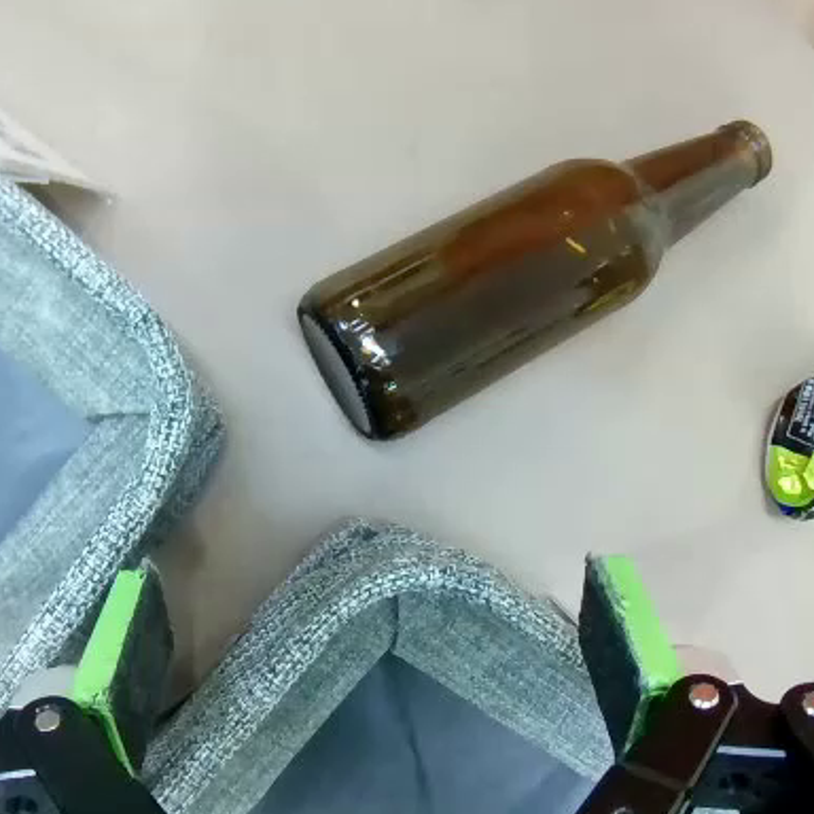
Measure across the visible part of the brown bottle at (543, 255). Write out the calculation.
Real size ≈ 5.0 cm
Edge pixels: (510, 190), (580, 328)
Apparent size = √((580 - 510)² + (328 - 190)²) = 155 px
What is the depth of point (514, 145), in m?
0.288
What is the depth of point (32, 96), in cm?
26.2
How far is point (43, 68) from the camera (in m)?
0.264
